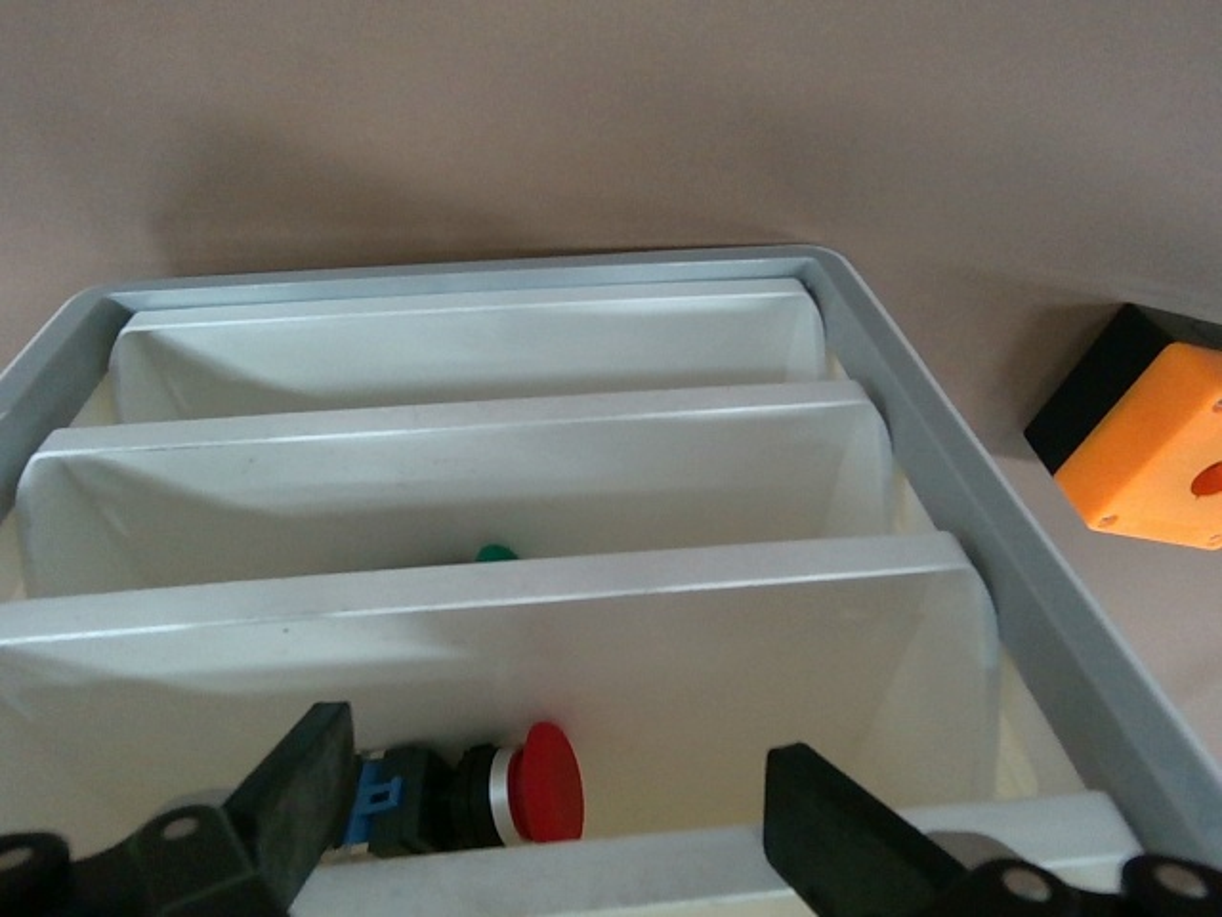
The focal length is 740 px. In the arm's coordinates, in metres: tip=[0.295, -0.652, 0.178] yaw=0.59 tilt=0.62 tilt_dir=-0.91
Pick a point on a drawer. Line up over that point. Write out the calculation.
Drawer: at (575, 633)
Spot straight below the gripper: (568, 639)
Offset right in the image ≈ 0.002 m
Offset up in the image ≈ 0.002 m
Image right, in the arm's axes = (cos(yaw), sin(yaw)) = (cos(0.59), sin(0.59)) = (0.831, 0.556)
Image up, in the arm's axes = (-sin(yaw), cos(yaw)) = (-0.556, 0.831)
Move = offset right × image right + offset up × image up = 0.002 × (0.831, 0.556) + 0.002 × (-0.556, 0.831) = (0.001, 0.003) m
Target = tip + move = (0.295, -0.652) + (0.001, 0.003) = (0.296, -0.649) m
Distance to move = √(0.001² + 0.003²) = 0.003 m
Lined up before moving (within 0.02 m)? 0.003 < 0.02, so yes
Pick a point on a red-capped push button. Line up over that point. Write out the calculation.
Red-capped push button: at (487, 791)
Spot straight below the gripper: (568, 639)
Offset right in the image ≈ -0.026 m
Offset up in the image ≈ -0.051 m
Image right, in the arm's axes = (cos(yaw), sin(yaw)) = (cos(0.59), sin(0.59)) = (0.831, 0.556)
Image up, in the arm's axes = (-sin(yaw), cos(yaw)) = (-0.556, 0.831)
Move = offset right × image right + offset up × image up = -0.026 × (0.831, 0.556) + (-0.051) × (-0.556, 0.831) = (0.007, -0.057) m
Target = tip + move = (0.295, -0.652) + (0.007, -0.057) = (0.302, -0.709) m
Distance to move = √(0.007² + (-0.057)²) = 0.057 m
Lined up before moving (within 0.02 m)? 0.057 ≥ 0.02, so no
